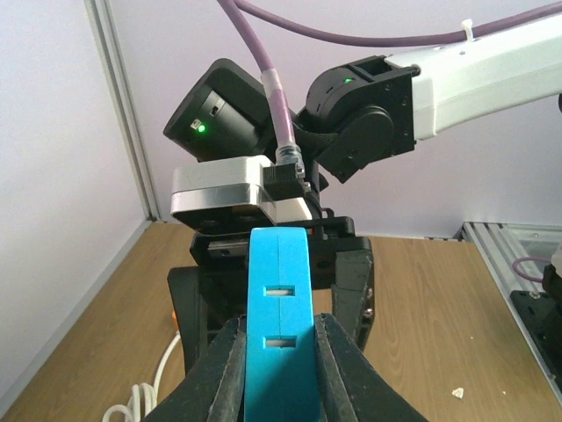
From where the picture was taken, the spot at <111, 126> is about 680 mm away.
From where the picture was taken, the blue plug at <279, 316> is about 83 mm away.
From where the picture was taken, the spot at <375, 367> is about 484 mm away.
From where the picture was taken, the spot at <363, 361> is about 66 mm away.
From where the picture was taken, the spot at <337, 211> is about 781 mm away.
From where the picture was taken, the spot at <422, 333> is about 529 mm away.
